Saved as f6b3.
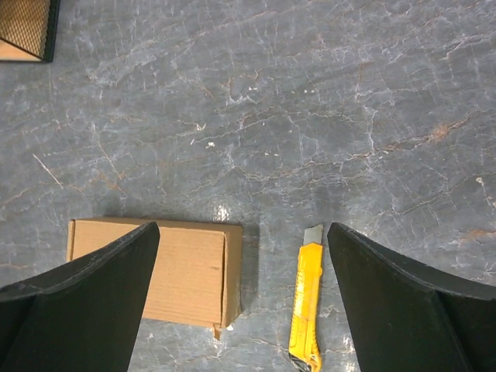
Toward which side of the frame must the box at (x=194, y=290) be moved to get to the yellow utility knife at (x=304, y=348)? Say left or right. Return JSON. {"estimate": "right"}
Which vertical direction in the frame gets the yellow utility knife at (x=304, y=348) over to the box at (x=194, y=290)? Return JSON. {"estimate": "up"}
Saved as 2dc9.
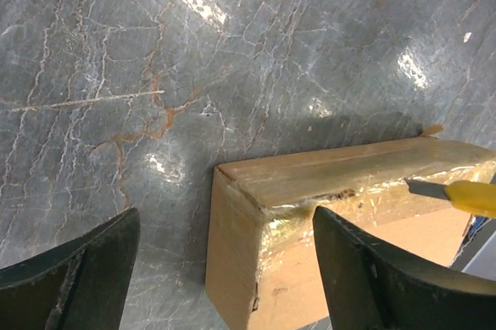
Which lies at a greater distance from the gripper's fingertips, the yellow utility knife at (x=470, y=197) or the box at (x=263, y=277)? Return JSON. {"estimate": "yellow utility knife"}
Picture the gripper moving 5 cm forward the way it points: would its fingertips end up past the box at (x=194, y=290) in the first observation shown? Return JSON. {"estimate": true}
